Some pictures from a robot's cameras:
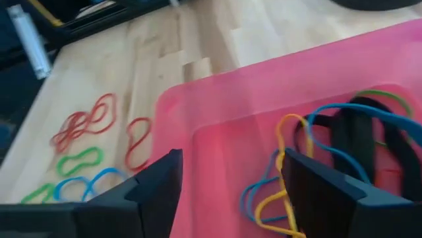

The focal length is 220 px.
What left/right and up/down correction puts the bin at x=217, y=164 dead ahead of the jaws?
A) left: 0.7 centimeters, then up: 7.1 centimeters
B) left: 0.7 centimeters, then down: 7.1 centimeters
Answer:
B) left: 0.7 centimeters, then down: 7.1 centimeters
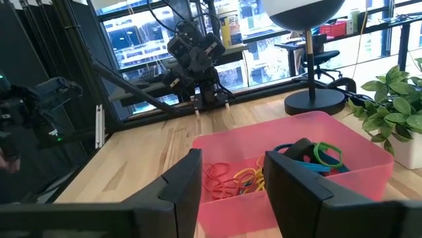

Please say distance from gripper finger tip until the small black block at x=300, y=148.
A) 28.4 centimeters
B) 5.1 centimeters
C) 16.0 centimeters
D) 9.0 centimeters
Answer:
A) 28.4 centimeters
